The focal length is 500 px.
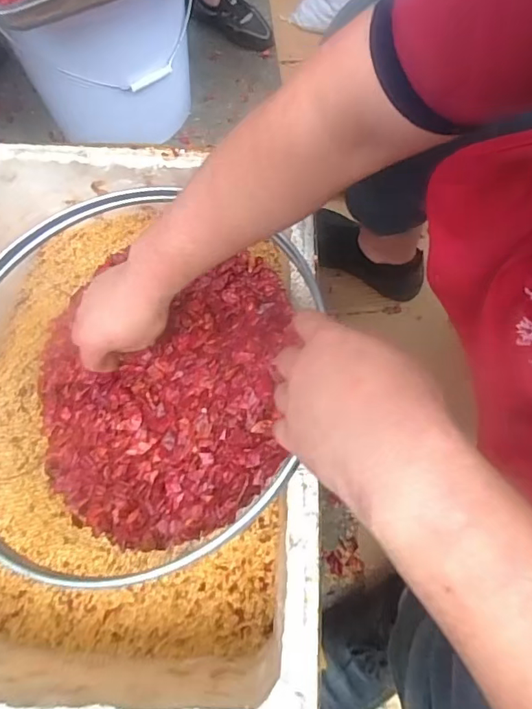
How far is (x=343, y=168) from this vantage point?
33.1cm

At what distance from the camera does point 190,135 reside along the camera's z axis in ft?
3.096

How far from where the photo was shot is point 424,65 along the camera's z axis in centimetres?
24.8

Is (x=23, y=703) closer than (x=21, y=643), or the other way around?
(x=23, y=703)

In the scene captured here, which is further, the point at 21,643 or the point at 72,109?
the point at 72,109

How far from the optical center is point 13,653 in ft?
1.960

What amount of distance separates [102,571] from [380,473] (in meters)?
0.470

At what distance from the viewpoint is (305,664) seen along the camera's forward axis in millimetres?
476

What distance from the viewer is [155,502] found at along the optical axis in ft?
1.618

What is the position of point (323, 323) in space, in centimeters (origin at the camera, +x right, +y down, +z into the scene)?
(3.5, -2.4, 30.6)

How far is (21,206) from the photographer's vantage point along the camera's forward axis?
0.678 m

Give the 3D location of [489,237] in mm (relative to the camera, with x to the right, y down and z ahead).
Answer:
(207, -114, 447)

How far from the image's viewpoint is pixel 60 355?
59.8 centimetres

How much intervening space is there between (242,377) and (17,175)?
0.415 meters

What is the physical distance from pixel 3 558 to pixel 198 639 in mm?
261

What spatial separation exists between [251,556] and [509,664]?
0.449 m

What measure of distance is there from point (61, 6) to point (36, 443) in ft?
1.633

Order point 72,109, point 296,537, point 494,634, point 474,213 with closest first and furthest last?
point 494,634, point 474,213, point 296,537, point 72,109

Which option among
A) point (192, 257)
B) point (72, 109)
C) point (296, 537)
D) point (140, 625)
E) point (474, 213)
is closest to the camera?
point (192, 257)

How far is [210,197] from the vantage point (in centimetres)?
35.5

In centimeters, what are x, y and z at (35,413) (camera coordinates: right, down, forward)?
(-26.9, 5.7, 60.6)

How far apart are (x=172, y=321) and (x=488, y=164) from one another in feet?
1.149

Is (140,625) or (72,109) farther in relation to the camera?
(72,109)
